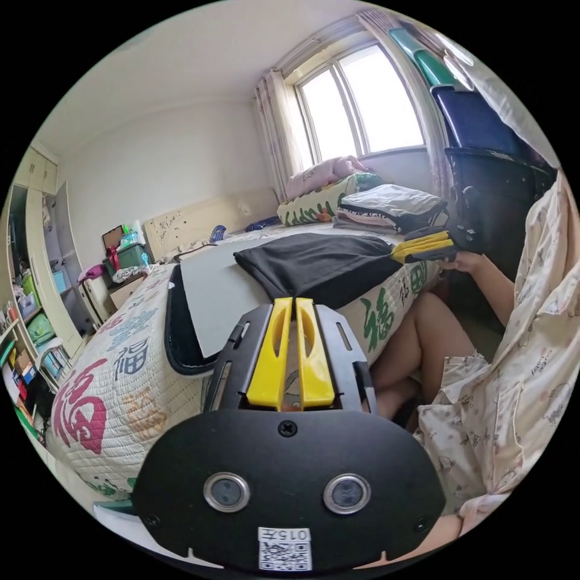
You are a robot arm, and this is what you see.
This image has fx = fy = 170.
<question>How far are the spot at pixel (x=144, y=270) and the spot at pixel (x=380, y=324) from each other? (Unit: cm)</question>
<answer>The distance is about 239.2 cm.</answer>
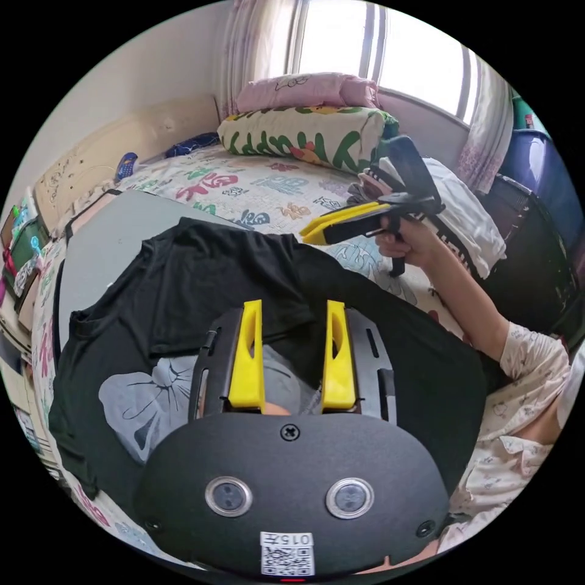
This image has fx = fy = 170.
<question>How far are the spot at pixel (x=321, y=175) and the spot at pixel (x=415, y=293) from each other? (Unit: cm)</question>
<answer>The distance is about 61.9 cm.</answer>
